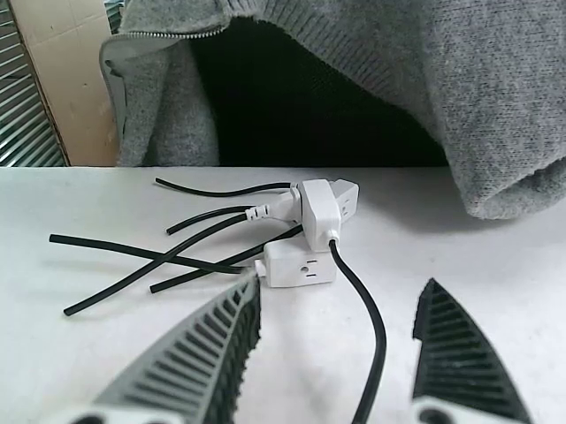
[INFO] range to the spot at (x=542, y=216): 0.349m.
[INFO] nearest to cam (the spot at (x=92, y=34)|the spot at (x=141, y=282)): The spot at (x=141, y=282).
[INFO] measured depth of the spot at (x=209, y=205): 0.354m.
